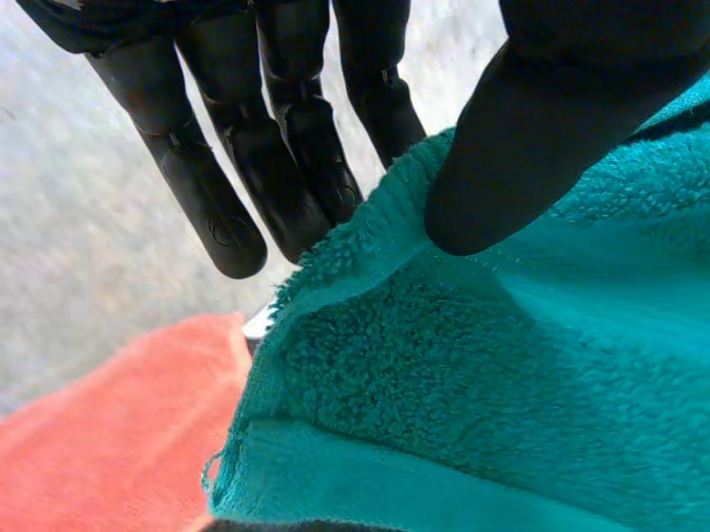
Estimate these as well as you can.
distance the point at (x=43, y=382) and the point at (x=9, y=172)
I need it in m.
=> 0.252 m
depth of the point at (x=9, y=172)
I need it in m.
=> 0.488 m
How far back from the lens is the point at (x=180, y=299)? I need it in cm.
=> 59.2 cm
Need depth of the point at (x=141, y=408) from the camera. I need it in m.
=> 0.287 m
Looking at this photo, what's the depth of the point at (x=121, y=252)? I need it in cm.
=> 55.1 cm
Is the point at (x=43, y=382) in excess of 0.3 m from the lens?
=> yes
